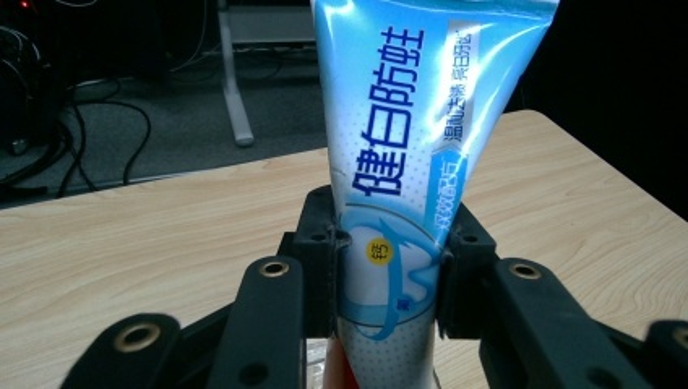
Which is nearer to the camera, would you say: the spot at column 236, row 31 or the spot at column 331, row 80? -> The spot at column 331, row 80, it seems.
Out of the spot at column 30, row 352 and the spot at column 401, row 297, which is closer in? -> Closer: the spot at column 401, row 297
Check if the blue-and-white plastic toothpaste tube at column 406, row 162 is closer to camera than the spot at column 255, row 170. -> Yes.
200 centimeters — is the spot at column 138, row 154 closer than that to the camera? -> Yes.
